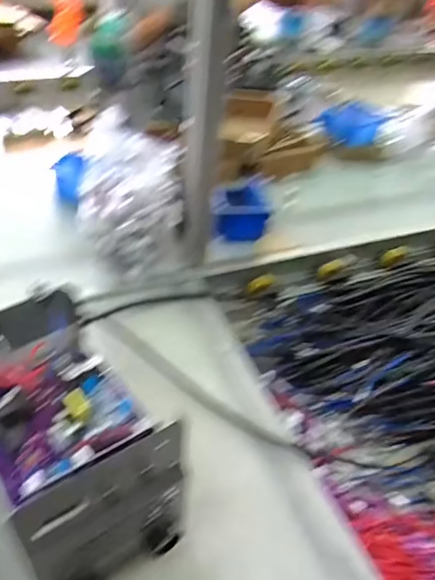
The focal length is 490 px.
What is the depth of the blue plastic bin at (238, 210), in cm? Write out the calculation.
Edge pixels: (245, 179), (245, 242)
True size ≈ 11.4 cm
Apparent size = 242 - 179 = 63 px
Depth = focal length × true size / apparent size = 490 × 11.4 / 63 = 88.7 cm
